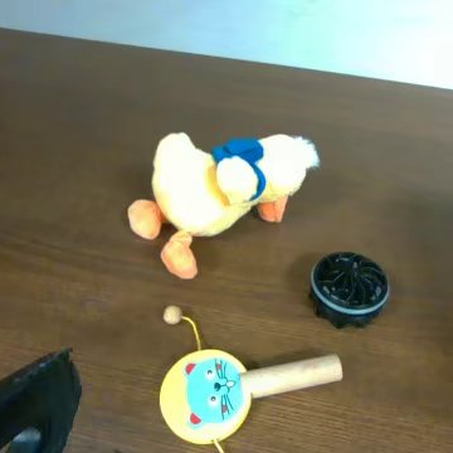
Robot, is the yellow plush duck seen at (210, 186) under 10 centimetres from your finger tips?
no

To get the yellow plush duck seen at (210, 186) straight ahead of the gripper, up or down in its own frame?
down

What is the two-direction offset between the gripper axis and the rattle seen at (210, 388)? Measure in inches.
1.3 inches left, then 4.1 inches down

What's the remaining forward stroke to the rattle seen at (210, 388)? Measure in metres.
0.089 metres

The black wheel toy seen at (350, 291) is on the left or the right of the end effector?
right

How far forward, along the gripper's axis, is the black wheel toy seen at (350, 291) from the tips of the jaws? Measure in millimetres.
150 millimetres

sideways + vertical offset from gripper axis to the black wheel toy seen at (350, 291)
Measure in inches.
2.0 inches right, then 3.2 inches down

